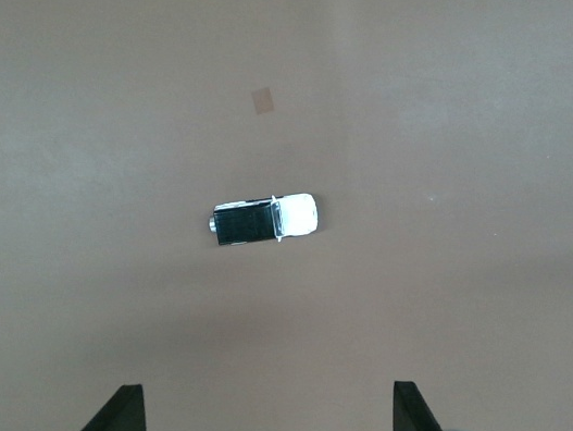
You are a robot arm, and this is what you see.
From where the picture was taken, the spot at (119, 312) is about 58.7 cm away.
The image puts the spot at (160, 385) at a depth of 59.4 cm.
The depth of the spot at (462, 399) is 55.6 cm.
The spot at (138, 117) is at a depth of 55.1 cm.
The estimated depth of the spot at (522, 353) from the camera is 54.1 cm.
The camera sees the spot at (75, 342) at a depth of 59.8 cm.
